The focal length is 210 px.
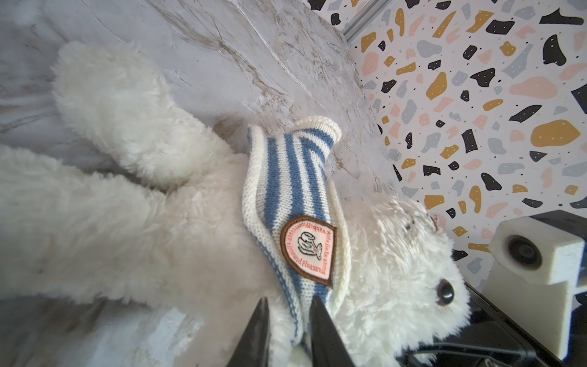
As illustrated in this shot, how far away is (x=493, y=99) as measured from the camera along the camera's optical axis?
49.6cm

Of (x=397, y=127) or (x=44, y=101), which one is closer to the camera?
(x=44, y=101)

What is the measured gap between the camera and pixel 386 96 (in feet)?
2.08

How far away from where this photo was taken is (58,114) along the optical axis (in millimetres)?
147

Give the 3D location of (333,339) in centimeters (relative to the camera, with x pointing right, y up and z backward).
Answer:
(1.5, -4.6, -6.9)

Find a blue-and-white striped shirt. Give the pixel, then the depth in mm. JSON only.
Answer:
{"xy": [285, 177], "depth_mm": 137}

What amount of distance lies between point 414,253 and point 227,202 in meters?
0.12

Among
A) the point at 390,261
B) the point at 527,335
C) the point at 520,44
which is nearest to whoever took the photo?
the point at 390,261

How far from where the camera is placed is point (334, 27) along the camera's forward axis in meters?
0.63

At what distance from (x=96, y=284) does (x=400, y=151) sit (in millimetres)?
706

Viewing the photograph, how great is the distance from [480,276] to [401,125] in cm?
44.3

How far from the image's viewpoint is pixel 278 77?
1.100ft

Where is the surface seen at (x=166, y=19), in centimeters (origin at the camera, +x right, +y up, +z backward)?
(-13.6, 17.9, -22.8)

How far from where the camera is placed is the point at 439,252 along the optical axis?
13.0cm

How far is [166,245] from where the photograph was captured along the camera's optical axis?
125 millimetres

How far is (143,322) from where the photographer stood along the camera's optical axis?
0.14 metres

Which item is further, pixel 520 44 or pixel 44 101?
pixel 520 44

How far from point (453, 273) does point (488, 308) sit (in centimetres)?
6.6
